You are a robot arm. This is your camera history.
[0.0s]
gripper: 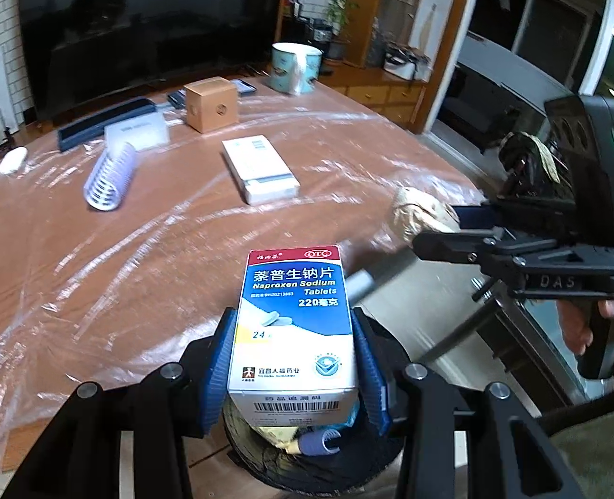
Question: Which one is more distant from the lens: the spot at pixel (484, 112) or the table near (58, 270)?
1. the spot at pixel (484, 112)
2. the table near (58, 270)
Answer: 1. the spot at pixel (484, 112)

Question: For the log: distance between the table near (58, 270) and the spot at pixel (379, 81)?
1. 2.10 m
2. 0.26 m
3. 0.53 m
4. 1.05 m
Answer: 1. 2.10 m

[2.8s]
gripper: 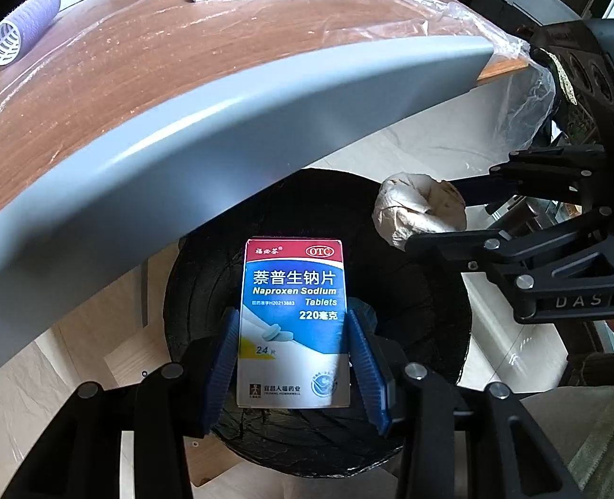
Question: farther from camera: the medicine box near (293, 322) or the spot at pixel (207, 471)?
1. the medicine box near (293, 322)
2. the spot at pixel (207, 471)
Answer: 2. the spot at pixel (207, 471)

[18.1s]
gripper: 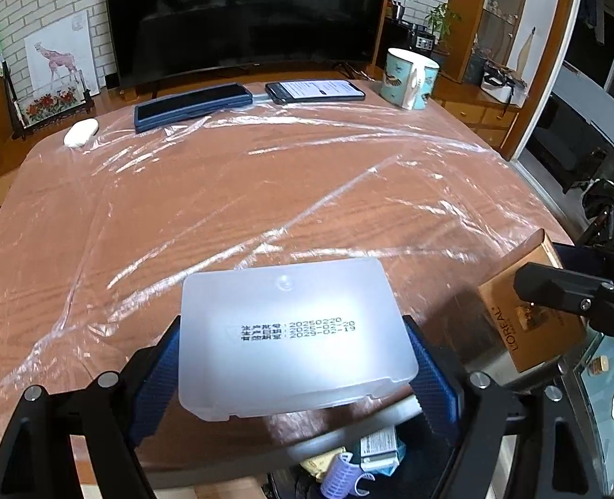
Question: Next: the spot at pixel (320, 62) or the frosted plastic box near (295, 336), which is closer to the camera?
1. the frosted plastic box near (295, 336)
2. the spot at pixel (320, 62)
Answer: 1. the frosted plastic box near (295, 336)

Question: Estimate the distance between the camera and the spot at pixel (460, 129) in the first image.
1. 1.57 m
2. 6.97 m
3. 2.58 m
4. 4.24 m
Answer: 3. 2.58 m

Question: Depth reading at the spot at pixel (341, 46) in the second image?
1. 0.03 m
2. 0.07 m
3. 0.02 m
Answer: 2. 0.07 m

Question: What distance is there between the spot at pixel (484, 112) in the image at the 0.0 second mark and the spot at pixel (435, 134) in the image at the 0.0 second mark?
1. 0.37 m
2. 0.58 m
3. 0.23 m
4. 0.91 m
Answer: 4. 0.91 m

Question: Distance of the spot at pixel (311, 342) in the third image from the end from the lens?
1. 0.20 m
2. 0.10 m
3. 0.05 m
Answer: 2. 0.10 m

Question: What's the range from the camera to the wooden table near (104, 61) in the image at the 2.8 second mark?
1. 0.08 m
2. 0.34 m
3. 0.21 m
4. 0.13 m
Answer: 1. 0.08 m

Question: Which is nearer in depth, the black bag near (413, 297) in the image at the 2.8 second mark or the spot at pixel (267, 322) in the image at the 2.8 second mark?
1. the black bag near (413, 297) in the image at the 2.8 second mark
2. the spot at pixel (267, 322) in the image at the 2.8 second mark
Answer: 2. the spot at pixel (267, 322) in the image at the 2.8 second mark

